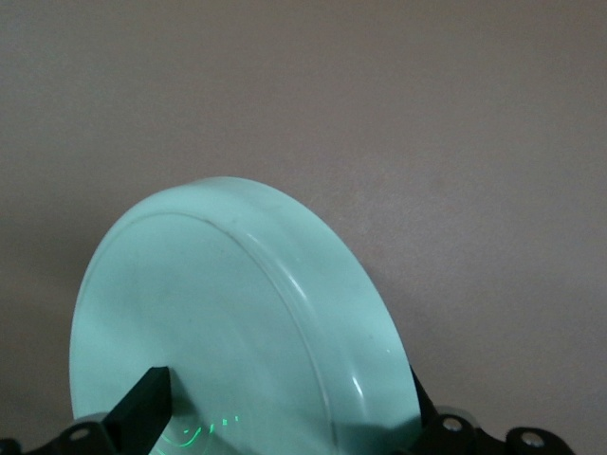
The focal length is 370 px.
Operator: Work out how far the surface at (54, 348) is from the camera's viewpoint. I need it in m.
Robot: 0.205 metres
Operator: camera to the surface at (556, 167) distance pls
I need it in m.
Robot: 0.225 metres
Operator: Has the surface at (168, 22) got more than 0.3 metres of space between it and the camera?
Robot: no
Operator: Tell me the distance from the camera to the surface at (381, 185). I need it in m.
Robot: 0.218 metres
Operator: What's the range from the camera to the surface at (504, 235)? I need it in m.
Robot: 0.222 metres
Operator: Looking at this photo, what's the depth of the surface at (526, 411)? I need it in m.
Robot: 0.222 metres
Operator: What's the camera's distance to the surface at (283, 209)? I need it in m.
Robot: 0.119 metres
